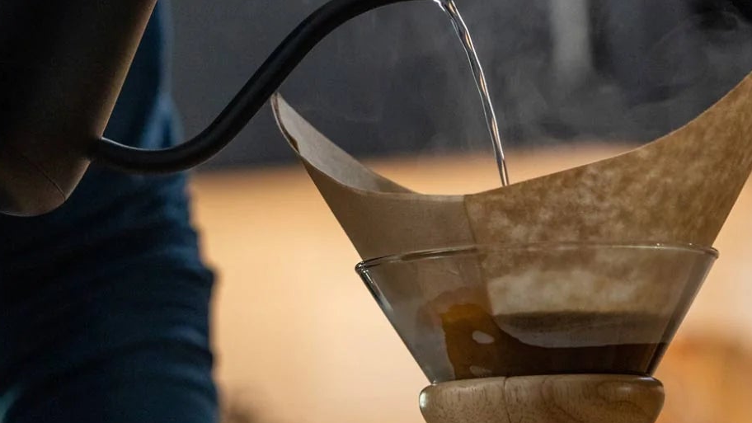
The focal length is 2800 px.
The distance separating the paper coffee filter located at [545, 213] and the conical glass funnel located at [537, 306] is roughly 3.8 cm.
